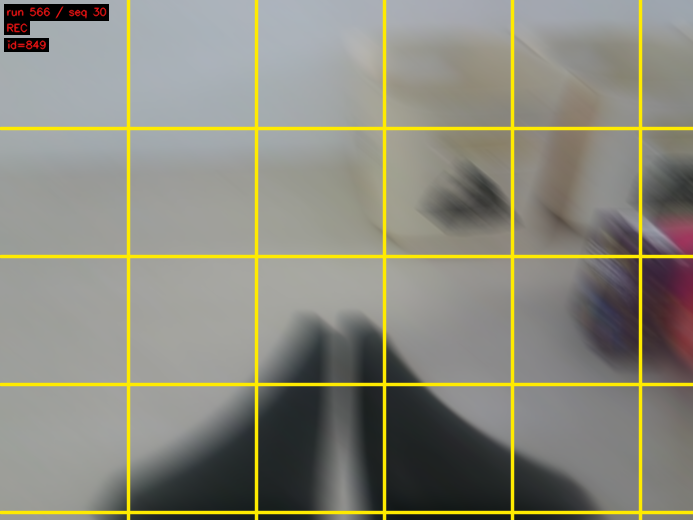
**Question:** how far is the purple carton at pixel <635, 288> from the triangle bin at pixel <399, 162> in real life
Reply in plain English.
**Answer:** 202 mm

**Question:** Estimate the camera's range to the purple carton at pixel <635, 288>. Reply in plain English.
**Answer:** That's 336 mm.

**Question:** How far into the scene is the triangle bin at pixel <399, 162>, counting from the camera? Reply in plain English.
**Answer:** Looks like 454 mm.

